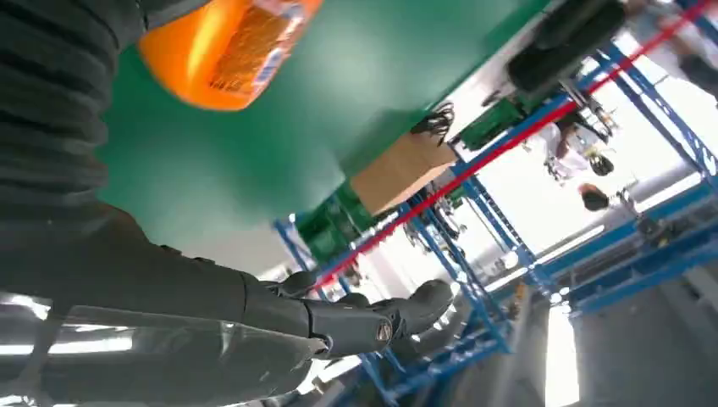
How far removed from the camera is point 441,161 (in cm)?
91.5

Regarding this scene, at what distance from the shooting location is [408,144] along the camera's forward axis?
2.985ft
